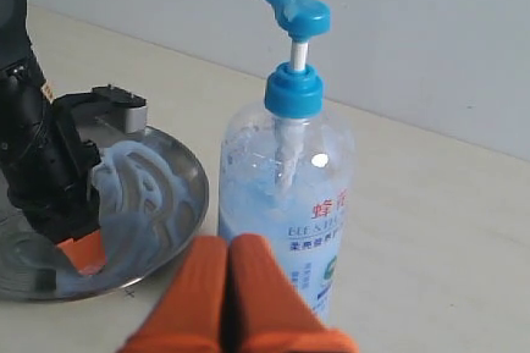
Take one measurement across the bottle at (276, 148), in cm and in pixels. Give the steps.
Actual size ~ 8.5 cm
Endpoints: (223, 140), (352, 161)
Size in the image = sqrt((352 - 223)**2 + (161 - 140)**2) = 131 px
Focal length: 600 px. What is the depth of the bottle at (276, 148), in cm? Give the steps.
Depth = focal length * actual size / size in the image = 600 * 8.5 / 131 = 38.9 cm
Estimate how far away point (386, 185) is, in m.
0.63
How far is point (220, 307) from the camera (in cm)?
9.2
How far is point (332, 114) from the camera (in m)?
0.71
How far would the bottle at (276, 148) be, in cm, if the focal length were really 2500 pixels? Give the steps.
Depth = focal length * actual size / size in the image = 2500 * 8.5 / 131 = 162.2 cm
